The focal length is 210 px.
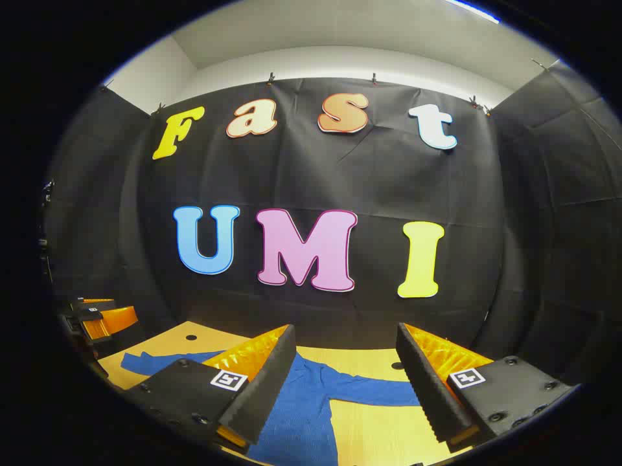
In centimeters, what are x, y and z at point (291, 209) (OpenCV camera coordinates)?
(-6.9, -9.5, 73.3)

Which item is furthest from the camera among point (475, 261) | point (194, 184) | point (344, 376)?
point (194, 184)

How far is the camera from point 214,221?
0.768 metres

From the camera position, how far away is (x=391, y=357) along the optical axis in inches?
25.36

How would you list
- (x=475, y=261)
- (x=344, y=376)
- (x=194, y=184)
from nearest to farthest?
(x=344, y=376) < (x=475, y=261) < (x=194, y=184)

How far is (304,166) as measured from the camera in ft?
2.395

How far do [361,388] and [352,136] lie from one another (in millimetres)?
1017

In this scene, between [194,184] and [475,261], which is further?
[194,184]

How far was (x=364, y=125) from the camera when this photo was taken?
2.362 feet

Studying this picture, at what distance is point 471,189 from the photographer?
663 millimetres

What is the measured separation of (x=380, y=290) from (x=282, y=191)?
0.541 metres

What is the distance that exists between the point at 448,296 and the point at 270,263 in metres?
0.713

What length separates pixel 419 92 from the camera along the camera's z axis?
2.298 ft

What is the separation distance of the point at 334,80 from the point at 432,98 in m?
0.496

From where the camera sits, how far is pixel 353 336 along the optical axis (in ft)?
2.364

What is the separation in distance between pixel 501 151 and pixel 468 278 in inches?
29.76

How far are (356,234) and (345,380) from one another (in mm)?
580

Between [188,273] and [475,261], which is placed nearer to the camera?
[475,261]

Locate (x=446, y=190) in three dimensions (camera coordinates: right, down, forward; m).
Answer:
(0.526, -0.197, 0.676)

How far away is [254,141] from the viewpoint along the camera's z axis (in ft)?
2.497

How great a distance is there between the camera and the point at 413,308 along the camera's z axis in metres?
0.678

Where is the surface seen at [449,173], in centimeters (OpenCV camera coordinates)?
(55.0, -28.6, 67.6)

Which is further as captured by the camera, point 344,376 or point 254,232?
point 254,232
